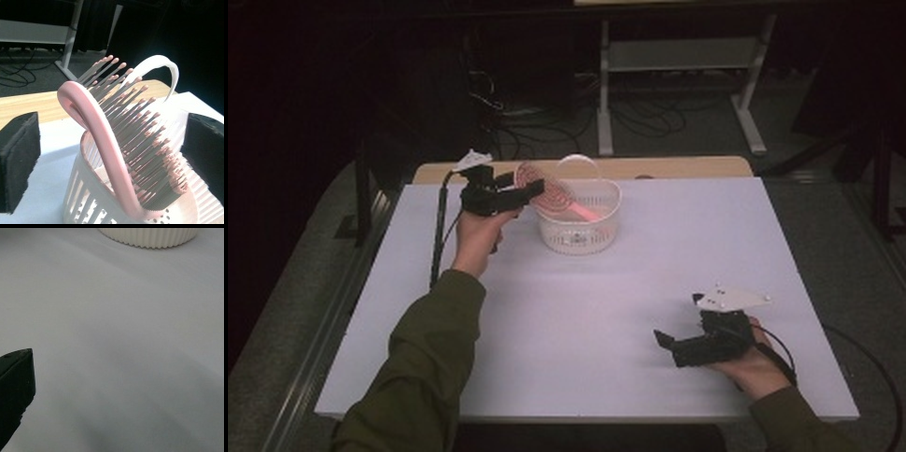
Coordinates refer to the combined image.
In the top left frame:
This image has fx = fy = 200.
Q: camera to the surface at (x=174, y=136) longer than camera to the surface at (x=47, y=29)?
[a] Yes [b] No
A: b
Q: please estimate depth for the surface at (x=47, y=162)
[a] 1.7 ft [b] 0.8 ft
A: b
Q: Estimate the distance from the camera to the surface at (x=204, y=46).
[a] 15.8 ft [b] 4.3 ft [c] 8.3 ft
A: b
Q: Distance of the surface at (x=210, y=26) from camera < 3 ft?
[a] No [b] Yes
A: a
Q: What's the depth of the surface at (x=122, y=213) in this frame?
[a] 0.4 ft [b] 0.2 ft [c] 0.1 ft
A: a
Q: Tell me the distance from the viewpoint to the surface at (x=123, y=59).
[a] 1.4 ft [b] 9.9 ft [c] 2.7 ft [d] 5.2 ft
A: d
